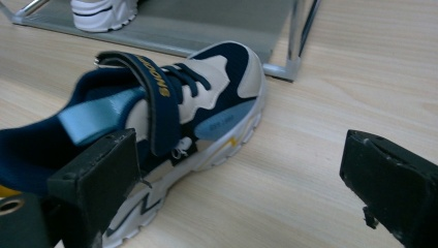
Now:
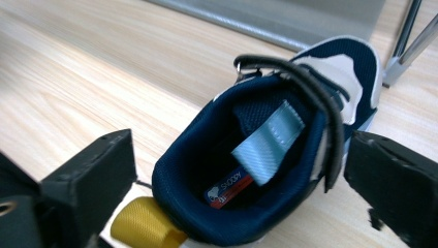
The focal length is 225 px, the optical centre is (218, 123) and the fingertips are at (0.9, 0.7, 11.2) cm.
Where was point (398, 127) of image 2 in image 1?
[300, 114]
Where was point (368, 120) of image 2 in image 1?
[236, 107]
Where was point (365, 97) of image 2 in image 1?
[230, 87]
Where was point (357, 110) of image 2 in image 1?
[220, 97]
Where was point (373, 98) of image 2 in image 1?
[241, 89]
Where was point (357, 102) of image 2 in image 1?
[221, 91]
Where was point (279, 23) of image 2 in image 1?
[199, 41]
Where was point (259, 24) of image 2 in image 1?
[182, 44]
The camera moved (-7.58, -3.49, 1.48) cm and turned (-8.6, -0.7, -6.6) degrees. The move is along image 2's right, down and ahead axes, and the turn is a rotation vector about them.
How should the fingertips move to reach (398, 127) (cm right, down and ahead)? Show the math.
Match in image 1: (300, 114)
Lens distortion: small
Corrected for the turn = (300, 114) rotated by (8.6, 0.7, 6.6) degrees = (307, 90)
Disparity in x = 307 - 398 = -91 px
Pixels from centre = 307 - 218 = 89 px
Depth = (focal length * move right - pixels from centre * move ahead) / disparity = (225 * (-7.58) - 89 * 1.48) / (-91) = (-1705.5 - 131.72) / (-91) = -1837.22 / (-91) = 20.2 cm
Right of the camera = (x - centre x) * depth / focal length = (398 - 218) * 20.2 / 225 = 16.2 cm
Down from the camera = (y - centre y) * depth / focal length = (127 - 123) * 20.2 / 225 = 0.4 cm
From the fingertips = (right, down, depth) - fingertips = (16.2, 0.4, 20.2) - (0.9, 0.7, 11.2) = (15.3, -0.3, 9.0) cm
Would closing now pinch that exact spot? no
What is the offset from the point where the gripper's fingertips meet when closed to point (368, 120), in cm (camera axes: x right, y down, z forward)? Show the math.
Match in image 1: (236, 107)
Lens distortion: small
Corrected for the turn = (236, 107) rotated by (8.6, 0.7, 6.6) degrees = (243, 75)
Disparity in x = 243 - 368 = -125 px
Pixels from centre = 243 - 218 = 25 px
Depth = (focal length * move right - pixels from centre * move ahead) / disparity = (225 * (-7.58) - 25 * 1.48) / (-125) = (-1705.5 - 37) / (-125) = -1742.5 / (-125) = 13.9 cm
Right of the camera = (x - centre x) * depth / focal length = (368 - 218) * 13.9 / 225 = 9.3 cm
Down from the camera = (y - centre y) * depth / focal length = (120 - 123) * 13.9 / 225 = -0.2 cm
From the fingertips = (right, down, depth) - fingertips = (9.3, -0.2, 13.9) - (0.9, 0.7, 11.2) = (8.4, -0.9, 2.7) cm
Would closing now pinch that exact spot? no
